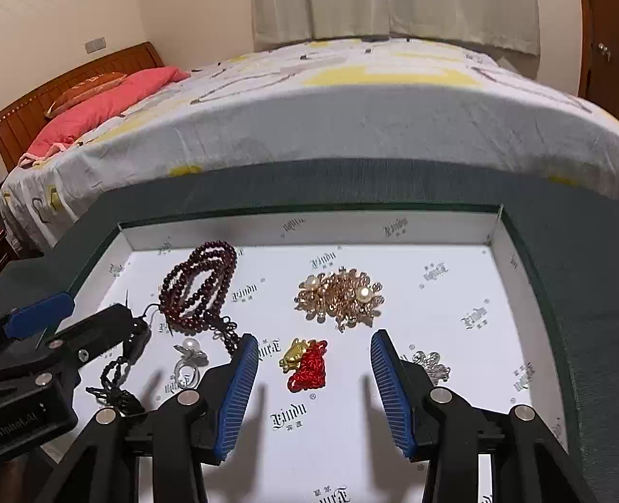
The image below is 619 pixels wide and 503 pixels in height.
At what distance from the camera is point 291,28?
1316 millimetres

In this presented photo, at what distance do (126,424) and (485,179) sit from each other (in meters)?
0.35

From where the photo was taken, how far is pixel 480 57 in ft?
2.88

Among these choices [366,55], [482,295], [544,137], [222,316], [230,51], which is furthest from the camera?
[230,51]

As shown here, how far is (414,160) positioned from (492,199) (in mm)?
110

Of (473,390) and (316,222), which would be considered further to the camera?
(316,222)

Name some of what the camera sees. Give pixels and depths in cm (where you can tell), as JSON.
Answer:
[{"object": "gold pearl brooch", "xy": [340, 299], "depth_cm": 16.7}, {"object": "dark red bead bracelet", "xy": [199, 286]}, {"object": "white-lined tray", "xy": [312, 228], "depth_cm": 20.6}, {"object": "pearl ring", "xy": [189, 363]}]

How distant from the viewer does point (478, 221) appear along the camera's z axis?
0.577 ft

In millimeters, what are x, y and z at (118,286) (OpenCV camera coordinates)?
(-170, 29, 220)

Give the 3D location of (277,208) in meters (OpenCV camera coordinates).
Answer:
(-0.023, -0.030, 0.204)

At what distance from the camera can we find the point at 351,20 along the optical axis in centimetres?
119.8

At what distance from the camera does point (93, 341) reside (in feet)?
0.31

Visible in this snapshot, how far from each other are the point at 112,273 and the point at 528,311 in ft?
1.05

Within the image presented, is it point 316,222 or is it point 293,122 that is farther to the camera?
point 293,122

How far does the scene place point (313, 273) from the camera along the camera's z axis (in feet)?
0.64

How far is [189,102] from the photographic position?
1.710 feet

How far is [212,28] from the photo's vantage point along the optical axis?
1.41 m

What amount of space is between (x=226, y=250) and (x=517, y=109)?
1.184ft
